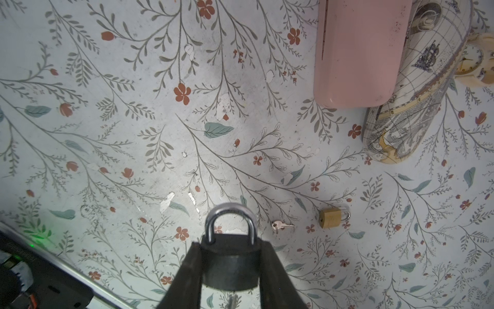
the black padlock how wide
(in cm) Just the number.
3.0
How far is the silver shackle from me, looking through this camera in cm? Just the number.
9.1
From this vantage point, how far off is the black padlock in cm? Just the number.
8.4
